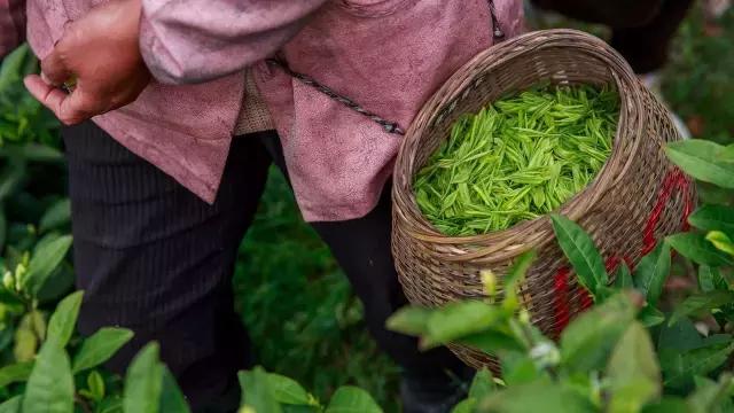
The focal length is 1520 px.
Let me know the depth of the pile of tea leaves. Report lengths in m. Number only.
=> 1.56
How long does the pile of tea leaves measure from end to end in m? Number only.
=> 0.23
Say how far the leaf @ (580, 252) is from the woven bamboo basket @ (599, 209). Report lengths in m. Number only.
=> 0.11
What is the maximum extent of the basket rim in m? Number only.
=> 0.27
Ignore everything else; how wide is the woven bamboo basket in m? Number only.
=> 0.31
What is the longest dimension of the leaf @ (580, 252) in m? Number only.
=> 0.07
